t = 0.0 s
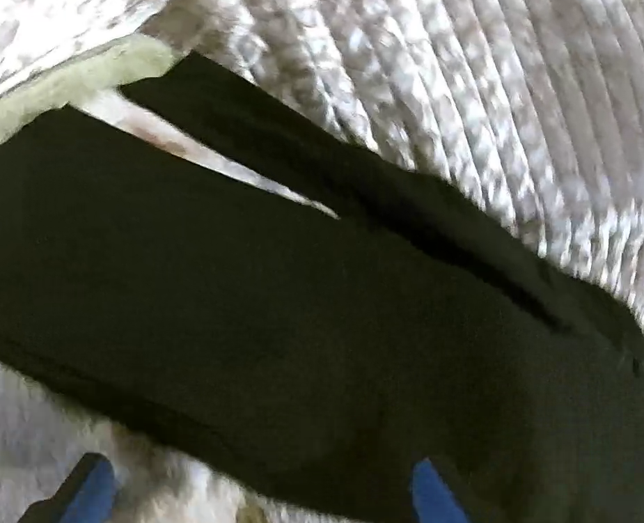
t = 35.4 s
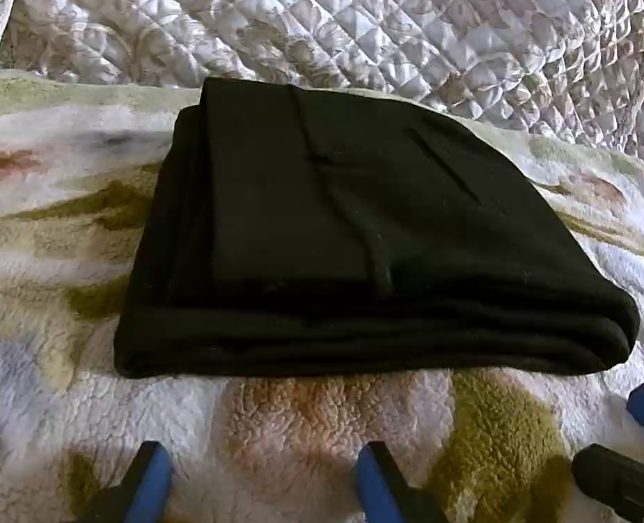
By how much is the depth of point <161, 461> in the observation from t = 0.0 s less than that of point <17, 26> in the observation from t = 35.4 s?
189 mm.
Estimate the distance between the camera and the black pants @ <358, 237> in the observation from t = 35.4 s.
148 mm.
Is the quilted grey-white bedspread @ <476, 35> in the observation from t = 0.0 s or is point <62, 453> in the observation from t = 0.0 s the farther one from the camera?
The quilted grey-white bedspread @ <476, 35> in the observation from t = 0.0 s.
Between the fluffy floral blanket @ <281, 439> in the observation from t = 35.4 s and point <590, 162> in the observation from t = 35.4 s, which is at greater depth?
Point <590, 162> in the observation from t = 35.4 s.
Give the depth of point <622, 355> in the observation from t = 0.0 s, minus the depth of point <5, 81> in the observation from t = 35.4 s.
59 mm.
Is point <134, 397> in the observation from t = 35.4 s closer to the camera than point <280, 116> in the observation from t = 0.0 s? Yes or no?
Yes.
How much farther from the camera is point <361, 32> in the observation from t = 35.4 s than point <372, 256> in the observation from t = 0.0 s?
149 mm.
